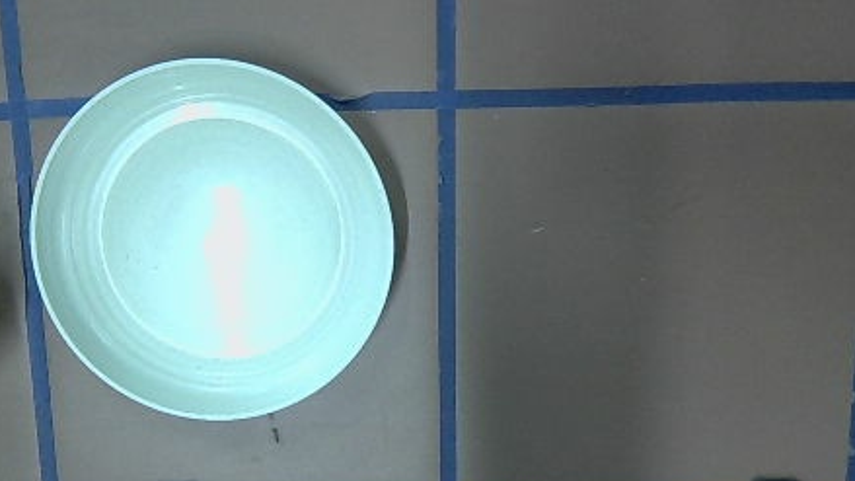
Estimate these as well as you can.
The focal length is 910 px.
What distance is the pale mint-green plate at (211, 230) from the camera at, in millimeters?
Roughly 509 millimeters.
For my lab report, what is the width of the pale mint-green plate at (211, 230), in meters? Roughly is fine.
Around 0.20 meters, I'd say.
